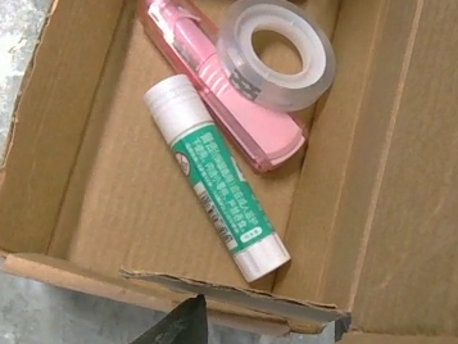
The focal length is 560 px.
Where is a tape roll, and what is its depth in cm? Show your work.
Pixel: (284, 91)
Edge pixels: (229, 8), (317, 97)
Size in the image = √((317 − 229)² + (97 − 8)²) = 125 px
Physical size ≈ 4.9 cm
Depth = focal length × physical size / size in the image = 560 × 4.9 / 125 = 22.0 cm
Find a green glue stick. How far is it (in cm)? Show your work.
Pixel: (181, 120)
Edge pixels: (160, 81), (270, 273)
Size in the image = √((270 − 160)² + (273 − 81)²) = 221 px
Physical size ≈ 8.3 cm
Depth = focal length × physical size / size in the image = 560 × 8.3 / 221 = 21.0 cm
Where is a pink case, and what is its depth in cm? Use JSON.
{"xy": [264, 132], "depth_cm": 22.0}
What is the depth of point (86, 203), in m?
0.21
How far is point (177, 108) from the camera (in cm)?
20.8
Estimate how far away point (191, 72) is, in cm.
21.7
